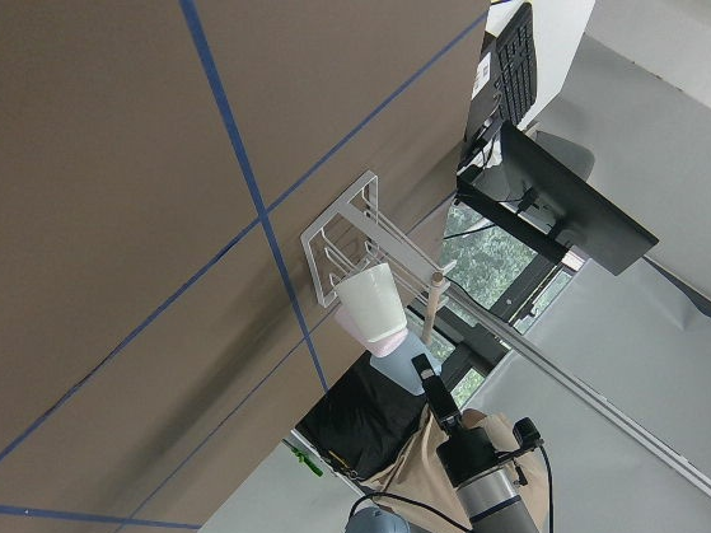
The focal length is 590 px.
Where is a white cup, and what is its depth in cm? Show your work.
Location: (368, 295)
Endpoints: (359, 272), (388, 335)
Apparent size = √((388 - 359)² + (335 - 272)²) = 69 px
Real size ≈ 8.5 cm
Distance from the camera = focal length × real size / apparent size = 590 × 8.5 / 69 = 72.7 cm
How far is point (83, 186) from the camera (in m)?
0.416
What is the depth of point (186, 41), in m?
0.406
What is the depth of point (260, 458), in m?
1.278
